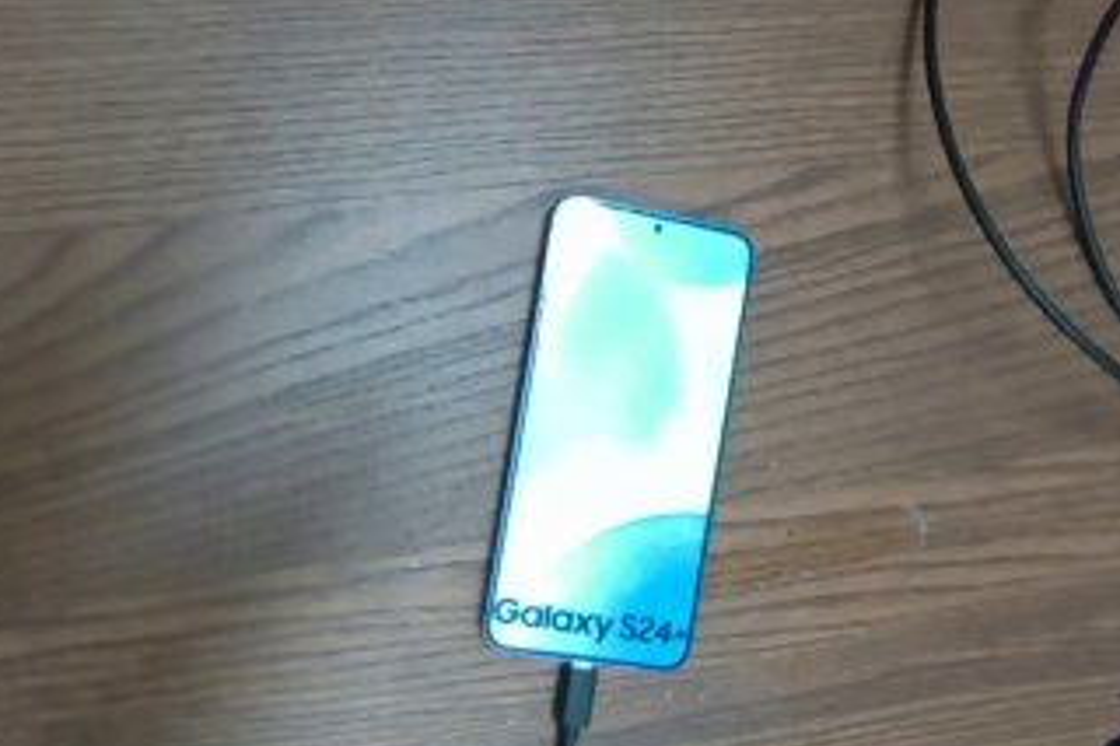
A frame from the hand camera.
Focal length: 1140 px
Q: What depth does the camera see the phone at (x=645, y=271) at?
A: It's 0.398 meters away.
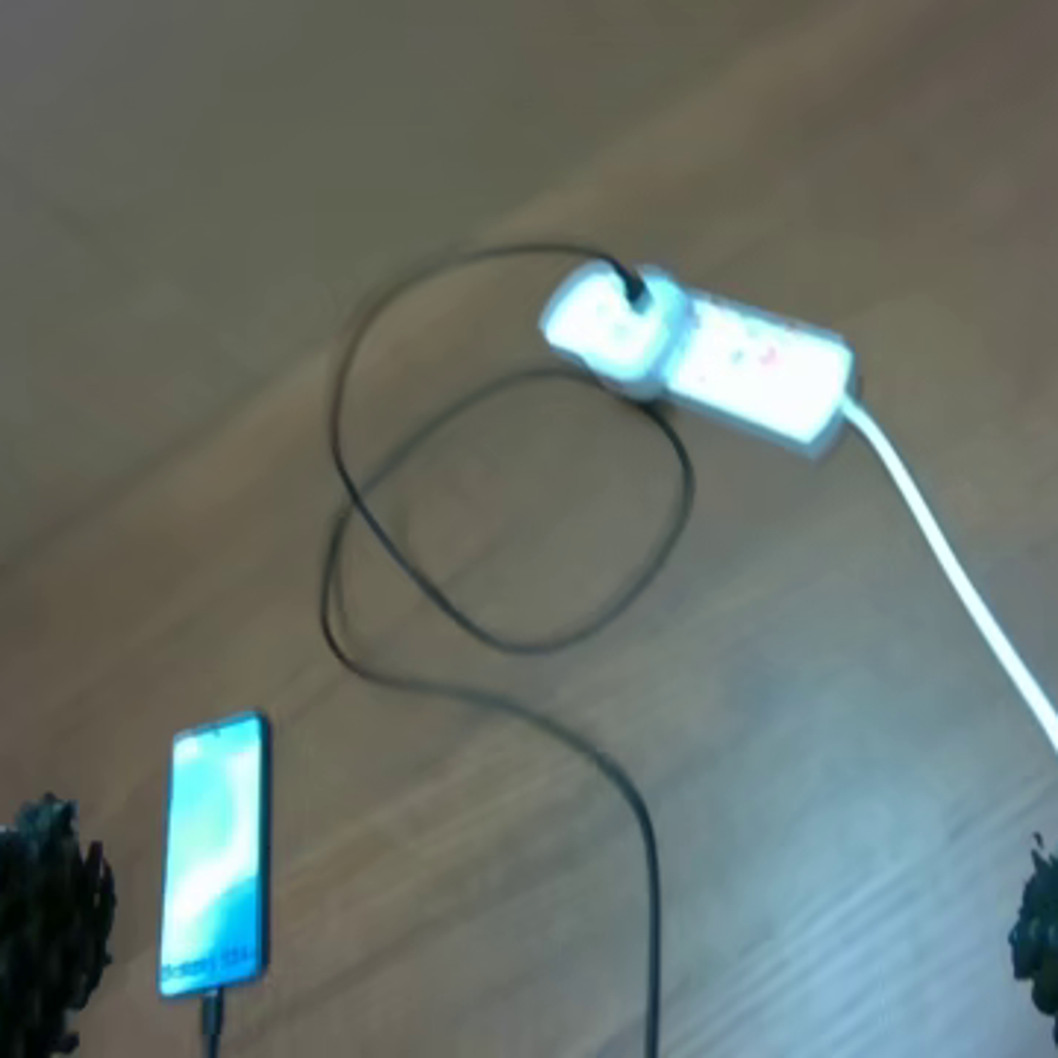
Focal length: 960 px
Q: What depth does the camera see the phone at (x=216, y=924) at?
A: It's 0.560 meters away.
